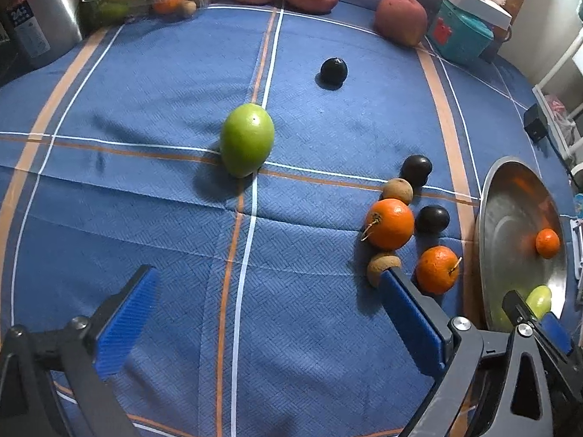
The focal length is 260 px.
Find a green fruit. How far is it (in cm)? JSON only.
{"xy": [247, 134], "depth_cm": 16.8}
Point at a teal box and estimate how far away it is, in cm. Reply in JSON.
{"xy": [459, 36], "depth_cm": 25.5}
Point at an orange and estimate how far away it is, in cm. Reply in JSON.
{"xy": [437, 269], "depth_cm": 15.2}
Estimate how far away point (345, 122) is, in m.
0.22
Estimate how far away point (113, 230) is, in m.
0.17
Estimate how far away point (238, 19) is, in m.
0.27
